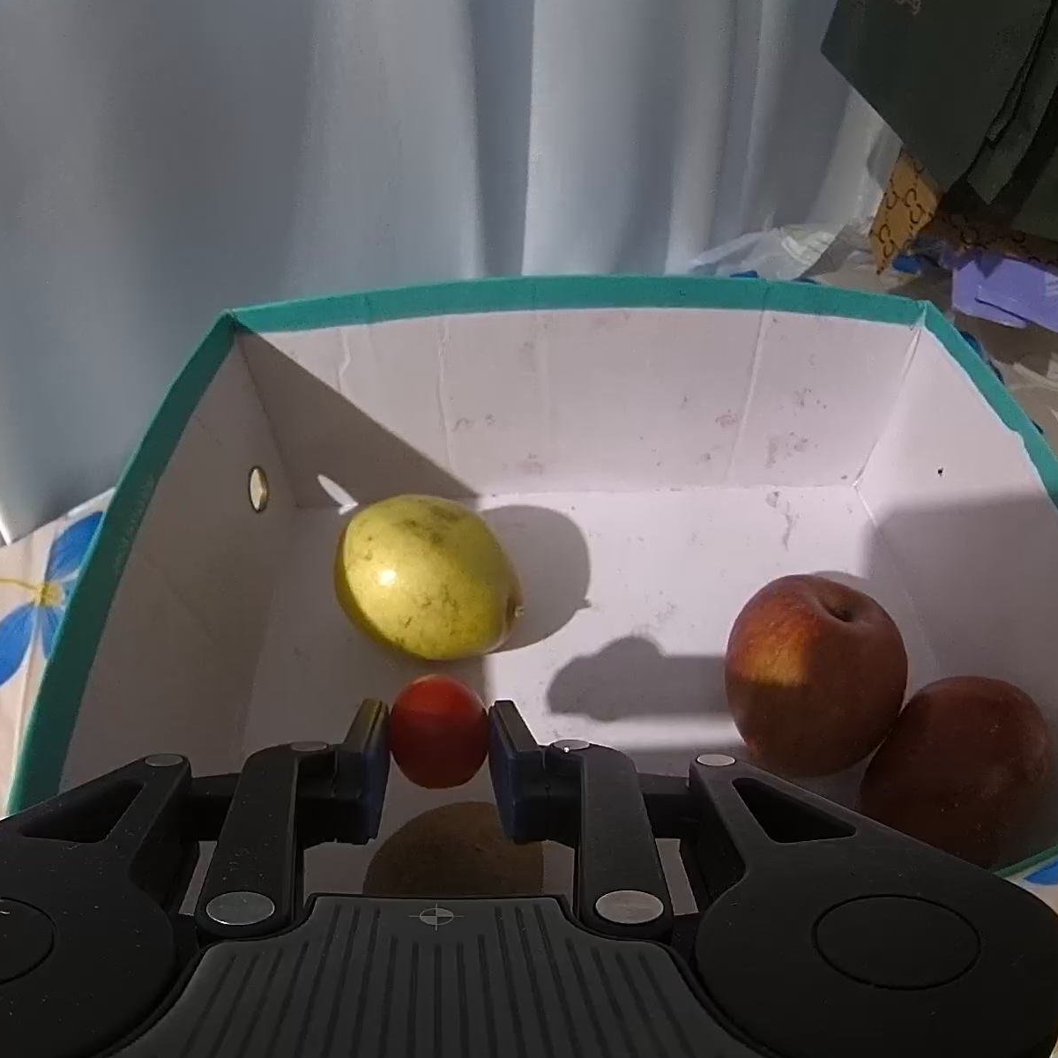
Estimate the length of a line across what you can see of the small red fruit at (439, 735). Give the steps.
Real span ≈ 2.4 cm
Endpoints: (439, 675), (439, 789)
Span in the image = 789 - 675 = 114 px
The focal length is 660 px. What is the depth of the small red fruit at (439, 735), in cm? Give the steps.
Distance from the camera = focal length * real span / span in the image = 660 * 2.4 / 114 = 13.9 cm
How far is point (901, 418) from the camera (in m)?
0.232
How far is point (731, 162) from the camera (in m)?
0.362
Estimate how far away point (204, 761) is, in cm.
20.2
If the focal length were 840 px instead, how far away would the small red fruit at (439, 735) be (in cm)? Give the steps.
Distance from the camera = focal length * real span / span in the image = 840 * 2.4 / 114 = 17.7 cm
